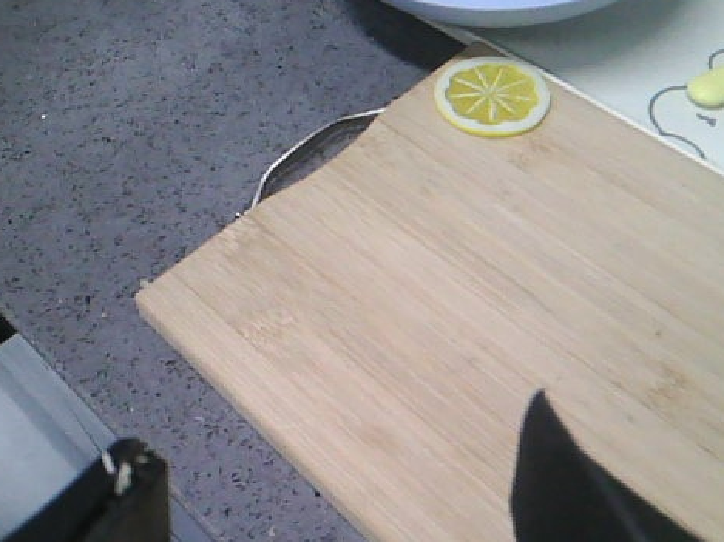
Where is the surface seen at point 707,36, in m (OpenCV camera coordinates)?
(0.198, -0.135, 0.455)

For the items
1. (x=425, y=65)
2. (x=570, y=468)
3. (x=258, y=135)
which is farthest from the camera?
(x=425, y=65)

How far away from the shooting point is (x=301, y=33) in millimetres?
454

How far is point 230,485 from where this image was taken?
29.3 centimetres

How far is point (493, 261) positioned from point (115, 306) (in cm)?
17.1

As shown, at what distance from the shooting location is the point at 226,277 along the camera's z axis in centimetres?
33.1

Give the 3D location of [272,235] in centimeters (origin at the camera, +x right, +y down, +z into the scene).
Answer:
(-4.1, -1.6, 34.5)

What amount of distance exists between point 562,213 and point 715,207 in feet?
0.23

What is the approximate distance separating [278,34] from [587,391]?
276 millimetres

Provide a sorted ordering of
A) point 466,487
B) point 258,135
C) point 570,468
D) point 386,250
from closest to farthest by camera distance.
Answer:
point 570,468 → point 466,487 → point 386,250 → point 258,135

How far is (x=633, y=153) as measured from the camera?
380mm

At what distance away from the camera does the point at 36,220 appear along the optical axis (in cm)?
36.8

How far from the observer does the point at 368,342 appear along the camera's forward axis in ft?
1.03

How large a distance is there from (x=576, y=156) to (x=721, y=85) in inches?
4.13

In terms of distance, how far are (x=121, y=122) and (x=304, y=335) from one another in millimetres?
177

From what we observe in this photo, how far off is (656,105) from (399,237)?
0.572 feet

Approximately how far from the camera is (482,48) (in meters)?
0.42

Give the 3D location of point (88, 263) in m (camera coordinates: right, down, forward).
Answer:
(-0.129, -0.004, 0.353)

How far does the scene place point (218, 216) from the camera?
372mm

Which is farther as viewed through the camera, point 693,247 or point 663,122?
point 663,122

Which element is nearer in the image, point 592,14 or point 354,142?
point 354,142

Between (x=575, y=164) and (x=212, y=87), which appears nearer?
(x=575, y=164)

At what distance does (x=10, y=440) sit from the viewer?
1174 mm
